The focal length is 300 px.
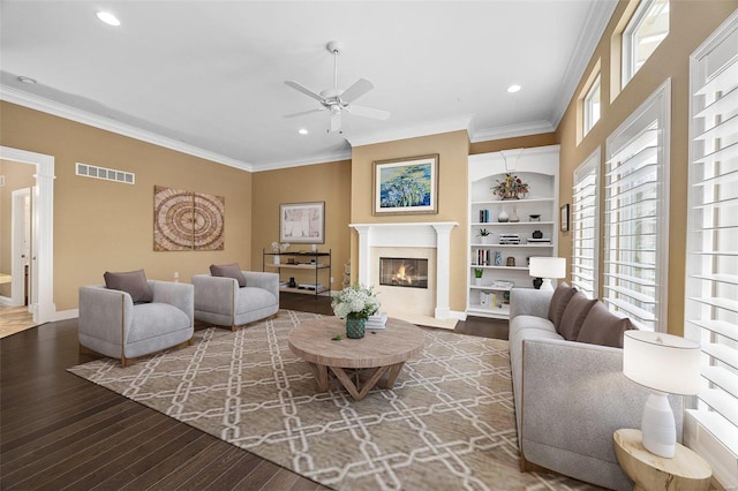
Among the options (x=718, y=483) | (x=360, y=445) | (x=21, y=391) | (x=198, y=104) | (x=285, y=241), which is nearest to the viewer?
(x=718, y=483)

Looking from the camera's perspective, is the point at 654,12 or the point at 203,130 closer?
the point at 654,12

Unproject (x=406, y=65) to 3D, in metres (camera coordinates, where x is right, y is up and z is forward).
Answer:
(0.41, 1.97, 3.32)

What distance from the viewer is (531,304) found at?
10.8ft

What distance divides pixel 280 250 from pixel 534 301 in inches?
218

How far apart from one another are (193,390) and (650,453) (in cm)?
287

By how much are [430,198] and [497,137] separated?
1579 millimetres

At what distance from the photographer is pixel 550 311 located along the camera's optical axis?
3.07m

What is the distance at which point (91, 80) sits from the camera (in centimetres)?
364

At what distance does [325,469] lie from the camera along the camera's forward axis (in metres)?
1.63

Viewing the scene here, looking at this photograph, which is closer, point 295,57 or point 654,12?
point 654,12

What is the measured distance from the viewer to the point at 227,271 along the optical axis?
458 cm

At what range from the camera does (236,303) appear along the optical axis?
400 cm

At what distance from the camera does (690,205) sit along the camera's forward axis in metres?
1.50

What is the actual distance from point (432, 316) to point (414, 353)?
109 inches

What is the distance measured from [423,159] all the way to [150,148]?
193 inches

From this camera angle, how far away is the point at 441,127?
4.86 m

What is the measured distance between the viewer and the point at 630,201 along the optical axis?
2.41 metres

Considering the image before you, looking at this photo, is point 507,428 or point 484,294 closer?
point 507,428

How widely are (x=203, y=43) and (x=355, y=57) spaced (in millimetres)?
1483

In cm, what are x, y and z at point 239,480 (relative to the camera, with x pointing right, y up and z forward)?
(-67, -120, 156)

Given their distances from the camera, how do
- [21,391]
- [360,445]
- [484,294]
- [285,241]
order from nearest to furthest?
1. [360,445]
2. [21,391]
3. [484,294]
4. [285,241]

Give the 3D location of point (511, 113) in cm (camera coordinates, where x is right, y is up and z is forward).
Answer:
(210, 195, 449)
